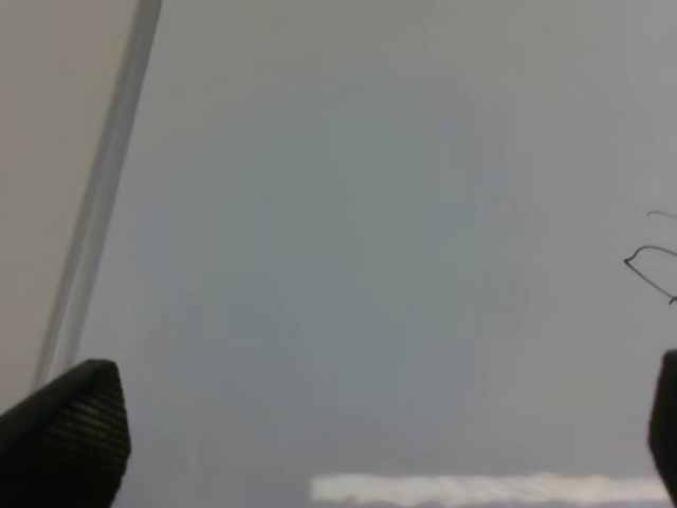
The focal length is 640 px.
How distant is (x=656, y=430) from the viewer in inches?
4.71

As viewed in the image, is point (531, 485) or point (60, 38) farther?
point (60, 38)

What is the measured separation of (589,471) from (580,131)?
225mm

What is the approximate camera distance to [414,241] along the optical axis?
39.0 centimetres

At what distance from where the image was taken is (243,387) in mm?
345

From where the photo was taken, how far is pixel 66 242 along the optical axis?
39.4 cm

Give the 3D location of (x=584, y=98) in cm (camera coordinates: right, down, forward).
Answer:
(16.7, -11.1, 45.1)

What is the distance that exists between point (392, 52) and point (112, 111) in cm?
20.5

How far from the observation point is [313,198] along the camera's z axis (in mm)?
407

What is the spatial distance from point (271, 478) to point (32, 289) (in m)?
0.179

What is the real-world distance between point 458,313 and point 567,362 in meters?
0.064

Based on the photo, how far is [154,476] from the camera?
0.323 meters

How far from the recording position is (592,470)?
12.83 inches

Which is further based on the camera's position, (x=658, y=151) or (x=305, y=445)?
(x=658, y=151)

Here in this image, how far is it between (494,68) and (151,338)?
0.302 metres

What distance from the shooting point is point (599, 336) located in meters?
0.362

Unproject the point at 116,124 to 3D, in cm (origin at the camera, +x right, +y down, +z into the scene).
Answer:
(-15.6, -9.2, 44.4)

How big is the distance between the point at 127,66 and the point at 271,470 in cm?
31.3

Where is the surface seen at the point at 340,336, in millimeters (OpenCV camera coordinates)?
(-2, 44, 360)

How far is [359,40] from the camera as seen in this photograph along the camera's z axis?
0.481 meters
